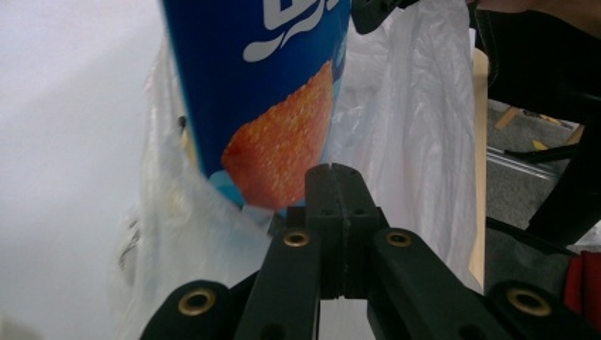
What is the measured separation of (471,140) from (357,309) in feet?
0.654

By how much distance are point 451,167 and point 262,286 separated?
25.0 cm

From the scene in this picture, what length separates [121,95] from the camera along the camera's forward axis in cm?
26.1

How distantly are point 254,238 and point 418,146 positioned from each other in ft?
0.532

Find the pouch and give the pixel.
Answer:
(271,106)

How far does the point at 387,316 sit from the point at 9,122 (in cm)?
29.5

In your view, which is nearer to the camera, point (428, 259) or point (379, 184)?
point (428, 259)

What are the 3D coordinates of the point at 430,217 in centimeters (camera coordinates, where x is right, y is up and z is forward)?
(9.7, -3.5, 22.9)

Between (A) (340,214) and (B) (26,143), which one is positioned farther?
(B) (26,143)

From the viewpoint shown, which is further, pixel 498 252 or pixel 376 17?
pixel 498 252

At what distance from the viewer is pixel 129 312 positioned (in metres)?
0.164

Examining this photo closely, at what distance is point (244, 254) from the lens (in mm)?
191

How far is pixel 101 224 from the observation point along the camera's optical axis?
19.0 centimetres

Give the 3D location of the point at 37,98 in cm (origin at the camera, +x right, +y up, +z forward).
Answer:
(-21.3, 5.8, 24.7)

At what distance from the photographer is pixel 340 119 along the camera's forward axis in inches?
10.73

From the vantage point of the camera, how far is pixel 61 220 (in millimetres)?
188

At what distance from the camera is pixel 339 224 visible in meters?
0.079

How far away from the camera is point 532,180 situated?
3.903 ft
